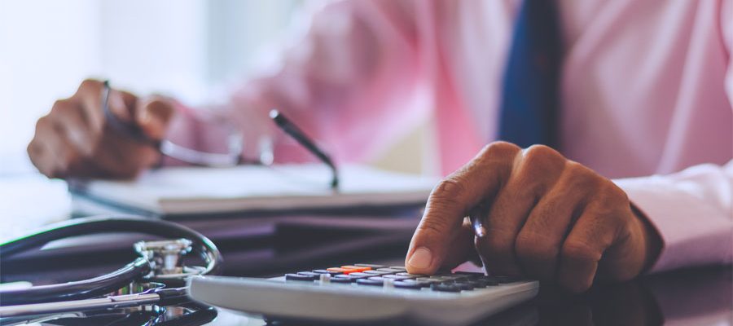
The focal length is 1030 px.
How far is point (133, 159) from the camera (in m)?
1.00
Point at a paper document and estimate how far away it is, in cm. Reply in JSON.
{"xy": [257, 188], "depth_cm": 82.5}
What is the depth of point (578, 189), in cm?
59.2
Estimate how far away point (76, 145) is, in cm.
99.1
